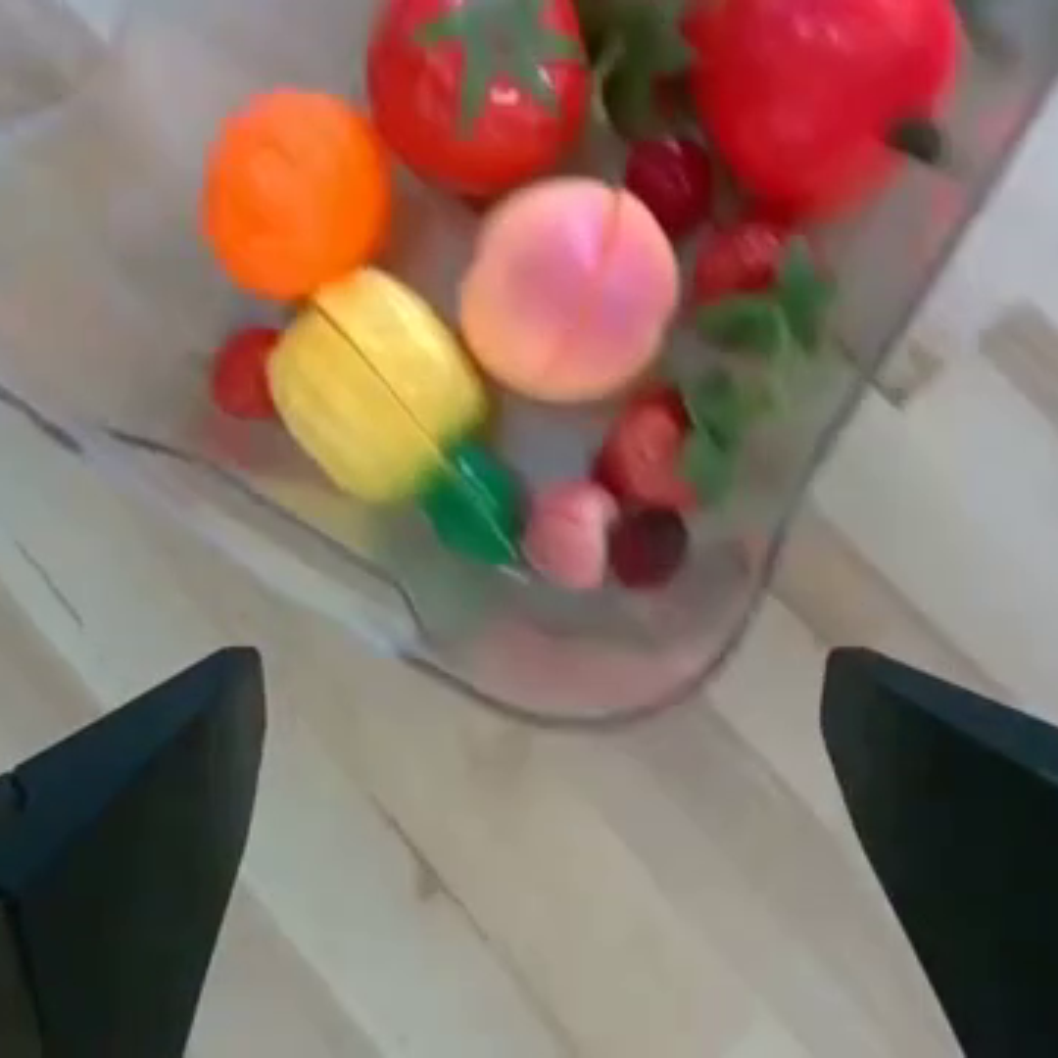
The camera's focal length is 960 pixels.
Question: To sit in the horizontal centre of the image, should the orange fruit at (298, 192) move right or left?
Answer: right

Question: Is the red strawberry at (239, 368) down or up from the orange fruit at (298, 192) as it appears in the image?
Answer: down

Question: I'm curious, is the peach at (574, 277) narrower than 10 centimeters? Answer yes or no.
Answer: Yes.

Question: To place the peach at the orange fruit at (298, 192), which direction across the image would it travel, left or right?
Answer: left

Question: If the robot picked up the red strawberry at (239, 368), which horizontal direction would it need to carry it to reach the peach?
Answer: right

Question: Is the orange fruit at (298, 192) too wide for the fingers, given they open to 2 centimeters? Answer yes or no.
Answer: Yes.

